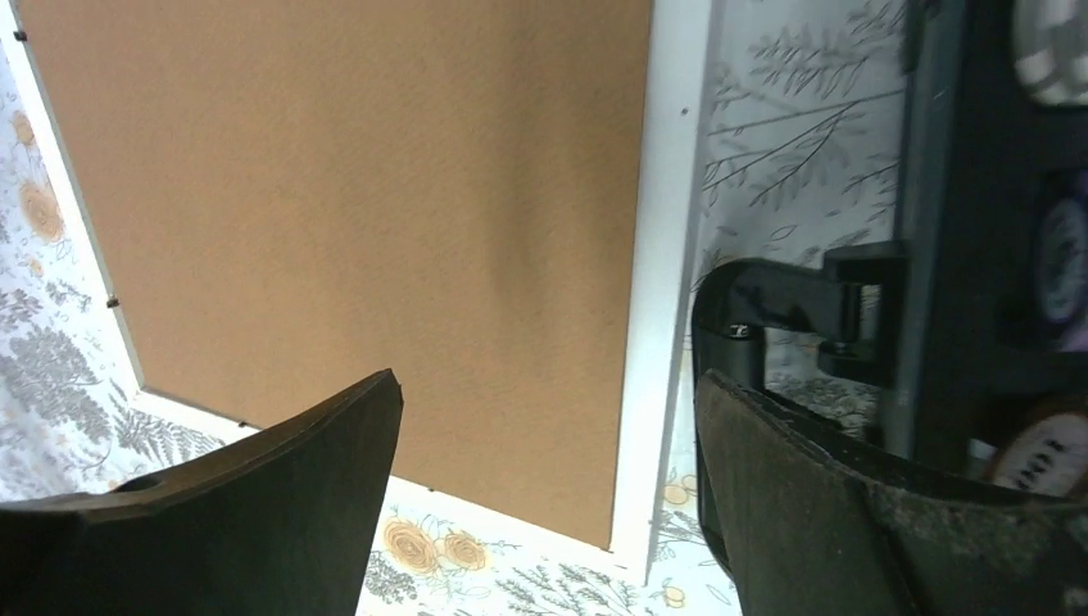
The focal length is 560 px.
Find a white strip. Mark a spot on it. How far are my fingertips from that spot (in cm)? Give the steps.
Where the fingertips would meet: pixel (546, 382), depth ≈ 14.9 cm
White strip: pixel (662, 285), depth ≈ 17.9 cm
Ahead = object depth − fingertip depth = 17.9 − 14.9 = 3.0 cm
Right of the fingertips ≈ 3.7 cm
Down from the fingertips ≈ -2.8 cm
Distance = √(ahead² + right² + down²) = √(3.0² + 3.7² + (-2.8)²) = 5.5 cm
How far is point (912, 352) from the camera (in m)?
0.14
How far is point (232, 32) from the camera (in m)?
0.22
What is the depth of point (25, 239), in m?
0.38
